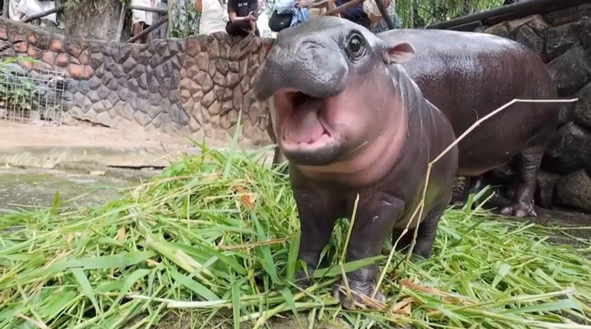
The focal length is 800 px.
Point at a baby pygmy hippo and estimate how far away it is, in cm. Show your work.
Pixel: (354, 142)
Opposite edges: (319, 19), (383, 298)
Span in pixels = √((383 − 319)² + (298 − 19)²) = 286 px
True span ≈ 42.0 cm
Distance from the camera = focal length × true span / span in pixels = 800 × 42.0 / 286 = 117.5 cm
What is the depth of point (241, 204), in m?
1.572
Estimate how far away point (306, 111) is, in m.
1.088
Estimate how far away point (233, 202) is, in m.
1.589
